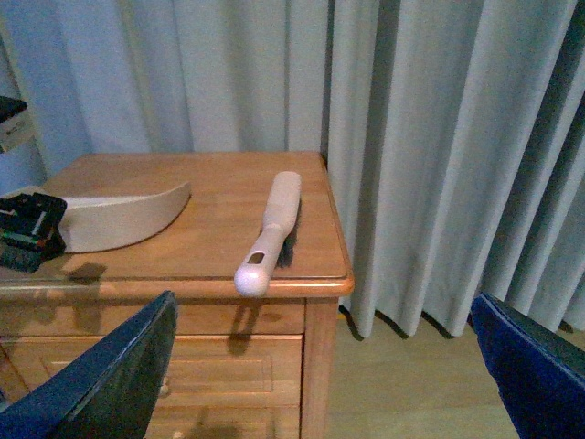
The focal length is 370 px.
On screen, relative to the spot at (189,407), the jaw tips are higher.
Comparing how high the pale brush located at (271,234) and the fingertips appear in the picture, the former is higher.
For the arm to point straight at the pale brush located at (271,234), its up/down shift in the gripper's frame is 10.8 cm down.
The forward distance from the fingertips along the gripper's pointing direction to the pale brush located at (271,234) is 21.2 cm.
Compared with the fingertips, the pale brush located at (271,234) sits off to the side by 2.8 cm left.
